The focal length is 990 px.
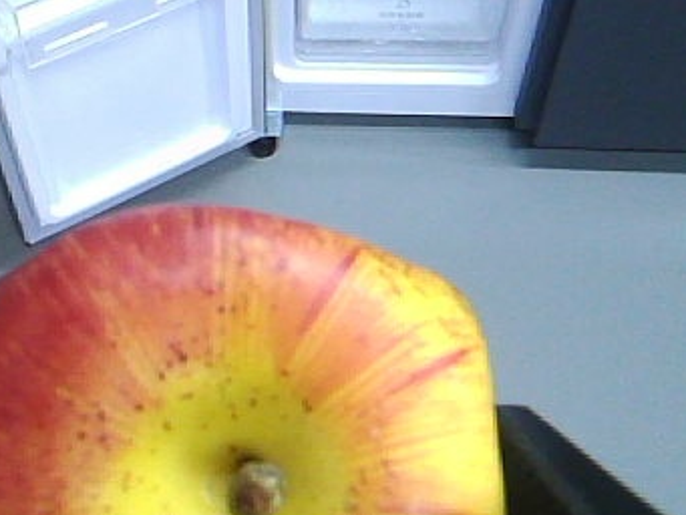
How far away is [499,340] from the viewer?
131.7 centimetres

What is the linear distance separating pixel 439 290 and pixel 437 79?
1380 mm

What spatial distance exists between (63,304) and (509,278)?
128.4 cm

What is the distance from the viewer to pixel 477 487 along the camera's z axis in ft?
0.328

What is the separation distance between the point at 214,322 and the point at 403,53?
4.598 feet

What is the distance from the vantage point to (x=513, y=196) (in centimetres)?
144.7

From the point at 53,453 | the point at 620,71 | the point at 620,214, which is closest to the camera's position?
the point at 53,453

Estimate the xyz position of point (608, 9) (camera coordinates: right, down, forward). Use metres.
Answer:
(0.320, -0.303, 1.248)

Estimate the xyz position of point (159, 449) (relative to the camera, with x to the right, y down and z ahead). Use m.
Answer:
(-0.019, 0.020, 0.101)

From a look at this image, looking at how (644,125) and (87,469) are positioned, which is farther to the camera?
(644,125)

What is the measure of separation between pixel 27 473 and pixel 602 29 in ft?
4.168

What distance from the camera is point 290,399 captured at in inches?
4.12

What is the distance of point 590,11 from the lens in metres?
1.251

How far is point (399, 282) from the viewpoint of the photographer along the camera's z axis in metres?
0.112

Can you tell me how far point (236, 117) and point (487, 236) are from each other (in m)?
0.385

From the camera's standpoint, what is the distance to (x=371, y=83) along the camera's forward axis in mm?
1461

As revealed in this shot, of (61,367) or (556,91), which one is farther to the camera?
(556,91)

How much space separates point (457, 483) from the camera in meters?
0.099

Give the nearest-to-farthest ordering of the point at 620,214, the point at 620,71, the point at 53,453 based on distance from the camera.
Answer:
the point at 53,453 < the point at 620,71 < the point at 620,214

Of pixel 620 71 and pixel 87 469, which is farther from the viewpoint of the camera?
pixel 620 71

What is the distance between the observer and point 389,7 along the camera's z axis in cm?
139.5

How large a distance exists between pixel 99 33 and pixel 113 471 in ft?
3.368

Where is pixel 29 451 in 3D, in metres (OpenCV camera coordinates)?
(-0.030, 0.019, 0.094)
